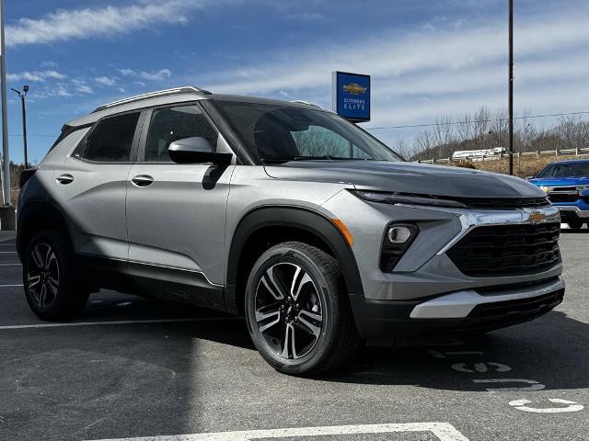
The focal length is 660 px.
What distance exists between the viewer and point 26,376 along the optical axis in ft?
13.1

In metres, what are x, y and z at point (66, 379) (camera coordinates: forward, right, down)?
(3.91, -1.35, 0.94)

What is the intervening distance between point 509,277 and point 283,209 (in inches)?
51.8

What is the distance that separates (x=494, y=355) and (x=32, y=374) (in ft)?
9.73

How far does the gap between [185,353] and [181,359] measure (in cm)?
18

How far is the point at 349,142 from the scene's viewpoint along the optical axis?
16.5 feet

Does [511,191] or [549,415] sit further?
[511,191]

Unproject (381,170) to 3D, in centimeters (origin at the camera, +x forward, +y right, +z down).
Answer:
(386, 51, -29)

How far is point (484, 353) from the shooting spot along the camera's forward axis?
4.49 metres

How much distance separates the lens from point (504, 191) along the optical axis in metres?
3.76

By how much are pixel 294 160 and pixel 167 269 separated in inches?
46.5

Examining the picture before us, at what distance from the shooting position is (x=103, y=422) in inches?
126

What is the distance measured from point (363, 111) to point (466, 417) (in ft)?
95.8

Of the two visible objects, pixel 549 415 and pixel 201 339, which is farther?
pixel 201 339

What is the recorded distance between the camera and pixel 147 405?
342 cm

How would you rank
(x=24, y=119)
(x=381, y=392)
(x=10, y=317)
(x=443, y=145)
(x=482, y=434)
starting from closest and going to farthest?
(x=482, y=434), (x=381, y=392), (x=10, y=317), (x=24, y=119), (x=443, y=145)

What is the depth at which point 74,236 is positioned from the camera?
542 cm

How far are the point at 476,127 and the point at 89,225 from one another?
73378mm

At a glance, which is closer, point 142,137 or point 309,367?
point 309,367

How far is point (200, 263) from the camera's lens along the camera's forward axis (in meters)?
4.37

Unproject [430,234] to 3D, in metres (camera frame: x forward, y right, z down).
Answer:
(3.44, 0.71, 0.07)

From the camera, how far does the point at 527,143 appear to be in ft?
242

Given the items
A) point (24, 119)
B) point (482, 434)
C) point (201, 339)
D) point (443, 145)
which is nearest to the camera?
point (482, 434)
